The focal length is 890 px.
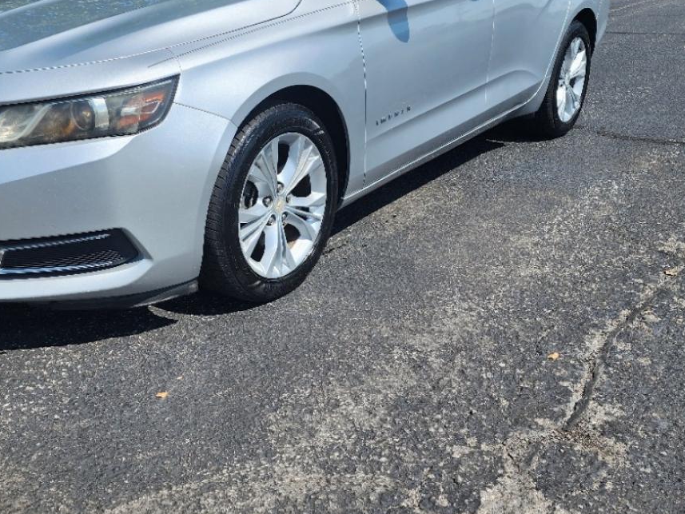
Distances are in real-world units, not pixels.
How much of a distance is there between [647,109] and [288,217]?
426cm

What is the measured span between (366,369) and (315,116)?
1.07 meters

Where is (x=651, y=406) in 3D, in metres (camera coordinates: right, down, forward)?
(0.95, 0.46, 2.85)

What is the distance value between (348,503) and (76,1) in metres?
2.29

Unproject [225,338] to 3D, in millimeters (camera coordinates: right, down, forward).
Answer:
(-430, 299, 3242)

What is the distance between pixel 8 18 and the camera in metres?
3.25

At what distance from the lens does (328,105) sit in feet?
11.6

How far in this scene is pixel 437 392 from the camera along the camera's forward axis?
291cm

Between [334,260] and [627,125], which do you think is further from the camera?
[627,125]

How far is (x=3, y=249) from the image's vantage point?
2.83 meters

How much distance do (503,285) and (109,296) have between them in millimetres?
1634

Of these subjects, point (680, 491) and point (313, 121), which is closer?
point (680, 491)

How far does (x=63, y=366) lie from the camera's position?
3.02 metres

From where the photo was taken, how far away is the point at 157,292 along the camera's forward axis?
3.06 metres

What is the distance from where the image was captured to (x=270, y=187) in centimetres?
335

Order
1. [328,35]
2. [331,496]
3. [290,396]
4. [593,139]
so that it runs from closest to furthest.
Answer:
[331,496], [290,396], [328,35], [593,139]

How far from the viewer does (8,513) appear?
90.2 inches

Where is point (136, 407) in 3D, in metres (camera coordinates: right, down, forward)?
(-0.65, 0.48, 2.78)

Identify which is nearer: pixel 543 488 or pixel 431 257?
pixel 543 488

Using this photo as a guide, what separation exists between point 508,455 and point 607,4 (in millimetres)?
4637

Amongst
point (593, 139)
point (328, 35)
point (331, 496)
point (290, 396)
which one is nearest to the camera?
point (331, 496)

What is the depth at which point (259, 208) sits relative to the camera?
3.32 m

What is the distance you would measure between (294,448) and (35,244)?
108 cm
